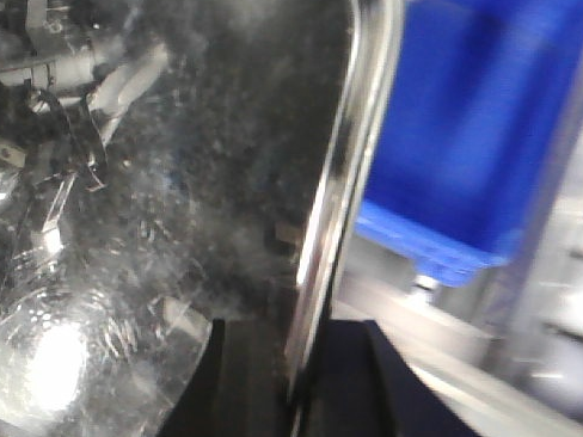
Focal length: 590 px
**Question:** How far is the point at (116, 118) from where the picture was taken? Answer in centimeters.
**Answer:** 15.0 centimeters

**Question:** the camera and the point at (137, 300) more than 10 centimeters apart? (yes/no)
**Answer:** yes

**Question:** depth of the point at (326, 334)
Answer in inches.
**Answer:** 4.4 inches

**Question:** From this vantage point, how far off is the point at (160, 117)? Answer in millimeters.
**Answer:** 147 millimeters

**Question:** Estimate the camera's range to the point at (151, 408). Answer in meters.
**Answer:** 0.157 meters

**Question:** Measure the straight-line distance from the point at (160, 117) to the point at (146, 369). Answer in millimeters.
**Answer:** 65 millimeters

